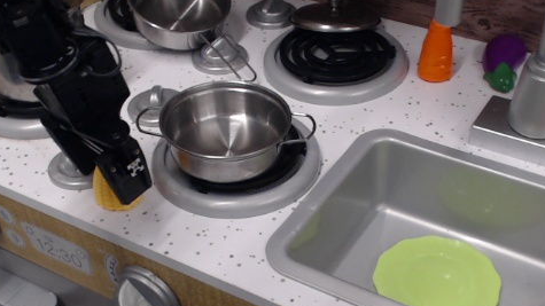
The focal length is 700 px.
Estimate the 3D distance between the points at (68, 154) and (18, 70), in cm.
9.0
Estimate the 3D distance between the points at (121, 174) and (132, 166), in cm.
1.4
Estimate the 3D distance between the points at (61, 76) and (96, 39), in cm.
3.8
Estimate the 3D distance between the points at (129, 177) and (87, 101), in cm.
5.9
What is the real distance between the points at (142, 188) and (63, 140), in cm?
6.7
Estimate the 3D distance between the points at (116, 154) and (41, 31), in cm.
8.7
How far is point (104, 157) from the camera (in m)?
0.459
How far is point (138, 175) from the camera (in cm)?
49.3
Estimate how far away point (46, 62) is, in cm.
42.4
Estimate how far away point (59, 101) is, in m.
0.440
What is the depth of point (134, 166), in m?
0.462
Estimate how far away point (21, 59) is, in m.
0.417
